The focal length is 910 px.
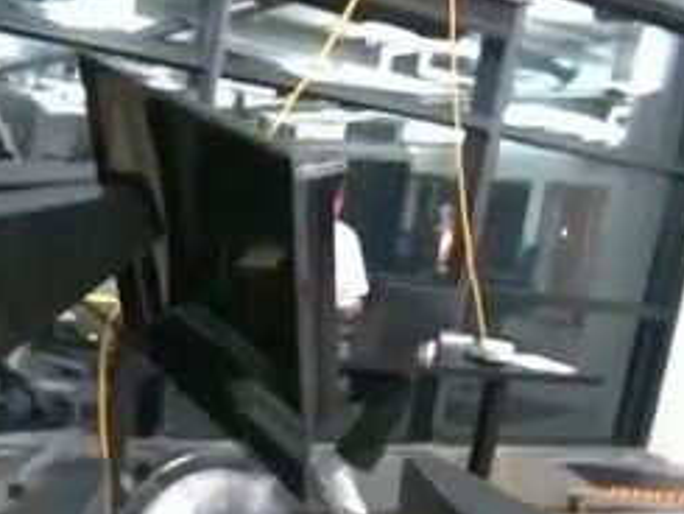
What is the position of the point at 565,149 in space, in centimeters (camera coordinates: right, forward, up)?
(110.0, 494.7, 53.4)

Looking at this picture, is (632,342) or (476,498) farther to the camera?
(632,342)

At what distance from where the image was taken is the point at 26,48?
11.564ft

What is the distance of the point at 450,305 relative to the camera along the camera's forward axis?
304.7 cm

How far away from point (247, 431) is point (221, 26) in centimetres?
369.8

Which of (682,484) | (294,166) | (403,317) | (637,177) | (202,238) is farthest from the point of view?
(637,177)

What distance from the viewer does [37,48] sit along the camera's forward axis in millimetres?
3546

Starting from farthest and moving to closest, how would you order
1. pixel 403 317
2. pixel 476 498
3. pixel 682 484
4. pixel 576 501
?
pixel 682 484 > pixel 576 501 > pixel 403 317 > pixel 476 498

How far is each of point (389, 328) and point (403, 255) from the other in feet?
5.158

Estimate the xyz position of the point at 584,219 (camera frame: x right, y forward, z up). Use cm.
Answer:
(123.4, 507.1, 18.3)

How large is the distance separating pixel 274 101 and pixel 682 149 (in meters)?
2.494

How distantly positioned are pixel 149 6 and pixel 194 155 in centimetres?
378.7

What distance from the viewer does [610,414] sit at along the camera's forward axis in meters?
5.340

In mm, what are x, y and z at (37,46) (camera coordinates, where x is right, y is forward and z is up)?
(-1220, 3543, 846)

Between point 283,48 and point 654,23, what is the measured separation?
215.7 cm

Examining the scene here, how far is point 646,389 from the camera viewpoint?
211.79 inches

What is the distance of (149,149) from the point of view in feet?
0.530

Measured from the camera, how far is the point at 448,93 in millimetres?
4479

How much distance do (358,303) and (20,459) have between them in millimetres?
1444

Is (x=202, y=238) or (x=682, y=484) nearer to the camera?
(x=202, y=238)

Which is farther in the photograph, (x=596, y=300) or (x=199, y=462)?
(x=596, y=300)

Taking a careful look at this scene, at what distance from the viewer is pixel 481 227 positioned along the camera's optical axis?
4736 millimetres

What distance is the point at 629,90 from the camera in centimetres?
509.9
